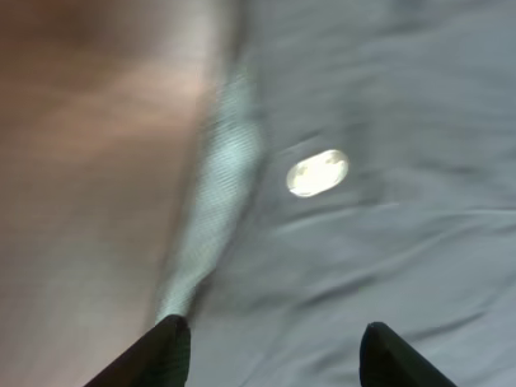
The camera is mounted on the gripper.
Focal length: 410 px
The separation between the fingertips and the grey cloth at (482,73) measures 14cm.
